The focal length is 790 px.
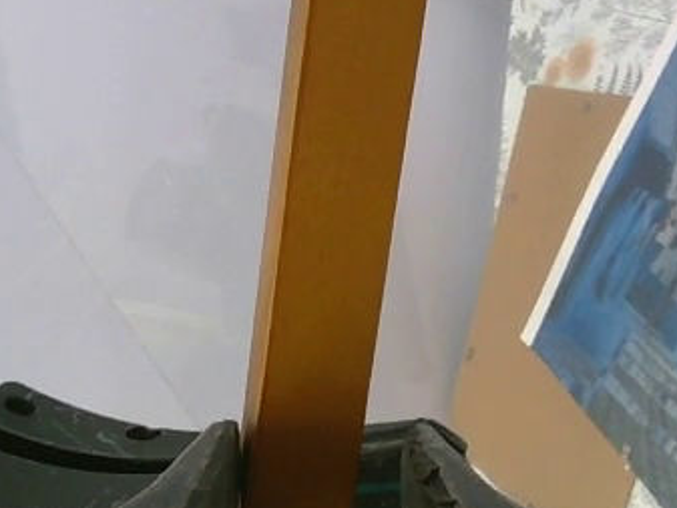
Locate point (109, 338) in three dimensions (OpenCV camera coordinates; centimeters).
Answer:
(-23.3, 8.6, 79.5)

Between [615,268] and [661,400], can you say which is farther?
[615,268]

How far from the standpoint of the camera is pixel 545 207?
31.29 inches

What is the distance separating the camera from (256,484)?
5.22 inches

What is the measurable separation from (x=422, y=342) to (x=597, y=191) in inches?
11.53

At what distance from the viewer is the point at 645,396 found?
2.070ft

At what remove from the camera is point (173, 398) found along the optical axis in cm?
81.0

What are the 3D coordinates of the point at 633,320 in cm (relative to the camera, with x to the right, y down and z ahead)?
(24.6, 5.6, 65.5)

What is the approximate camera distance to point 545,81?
827 mm

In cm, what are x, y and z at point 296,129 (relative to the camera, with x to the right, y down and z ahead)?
(-0.7, -1.9, 12.8)

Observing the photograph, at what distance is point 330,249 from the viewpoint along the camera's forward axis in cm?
13.1

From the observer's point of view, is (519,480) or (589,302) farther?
(519,480)

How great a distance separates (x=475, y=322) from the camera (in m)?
0.89

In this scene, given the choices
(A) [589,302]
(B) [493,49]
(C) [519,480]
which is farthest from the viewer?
(B) [493,49]

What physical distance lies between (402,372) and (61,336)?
1.259 feet

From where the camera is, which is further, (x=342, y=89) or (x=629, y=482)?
(x=629, y=482)

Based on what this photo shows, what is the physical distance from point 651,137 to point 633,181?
0.04 meters

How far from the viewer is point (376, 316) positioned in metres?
0.13

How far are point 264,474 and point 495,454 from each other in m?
0.74

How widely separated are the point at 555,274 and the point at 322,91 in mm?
670

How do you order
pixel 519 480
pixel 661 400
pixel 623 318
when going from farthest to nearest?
pixel 519 480
pixel 623 318
pixel 661 400

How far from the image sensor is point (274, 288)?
0.13 metres

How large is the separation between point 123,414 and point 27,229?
20.7 centimetres
